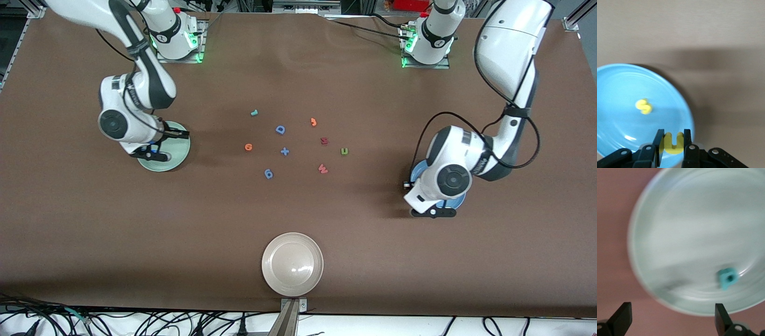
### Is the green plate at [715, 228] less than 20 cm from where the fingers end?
yes

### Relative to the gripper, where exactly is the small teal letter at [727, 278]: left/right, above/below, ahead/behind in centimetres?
right 7.0 cm / up 1.8 cm / forward 4.6 cm

